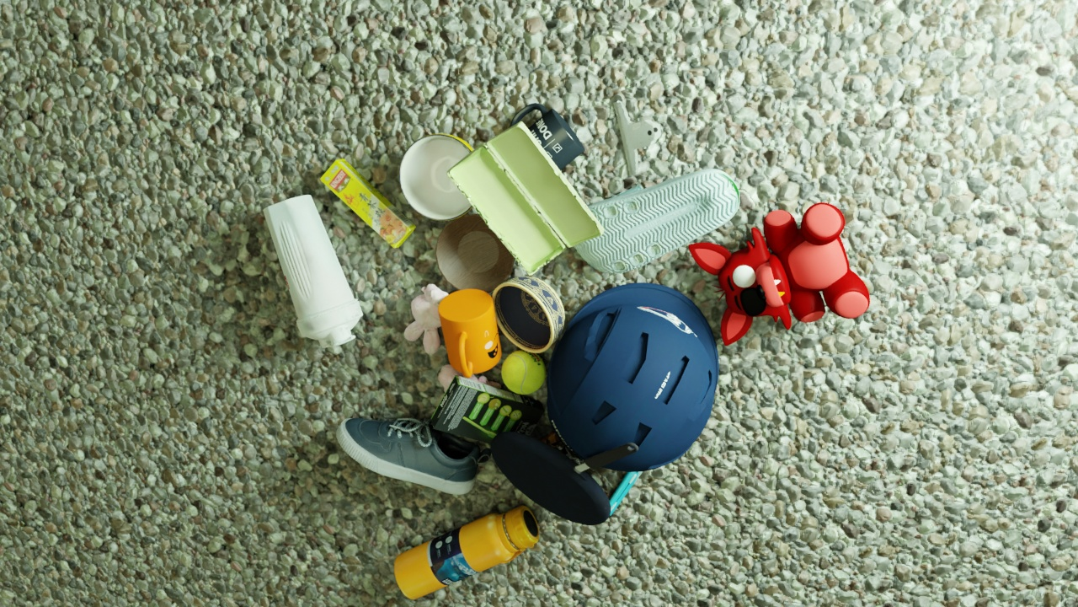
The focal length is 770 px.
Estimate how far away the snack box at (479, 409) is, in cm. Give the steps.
Edges: (440, 400), (535, 429)
Real size ≈ 14.6 cm
Apparent size = sqrt((535 - 440)^2 + (429 - 400)^2) = 99 px
Depth = focal length * real size / apparent size = 770 * 14.6 / 99 = 113.6 cm
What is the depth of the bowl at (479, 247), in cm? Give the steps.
Edges: (445, 225), (496, 287)
Real size ≈ 11.6 cm
Apparent size = sqrt((496 - 445)^2 + (287 - 225)^2) = 80 px
Depth = focal length * real size / apparent size = 770 * 11.6 / 80 = 111.7 cm
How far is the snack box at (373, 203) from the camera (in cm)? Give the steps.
Edges: (328, 166), (406, 240)
Real size ≈ 15.5 cm
Apparent size = sqrt((406 - 328)^2 + (240 - 166)^2) = 108 px
Depth = focal length * real size / apparent size = 770 * 15.5 / 108 = 110.5 cm
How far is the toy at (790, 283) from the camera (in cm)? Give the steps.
Edges: (698, 266), (844, 218)
Real size ≈ 20.3 cm
Apparent size = sqrt((844 - 698)^2 + (266 - 218)^2) = 154 px
Depth = focal length * real size / apparent size = 770 * 20.3 / 154 = 101.5 cm
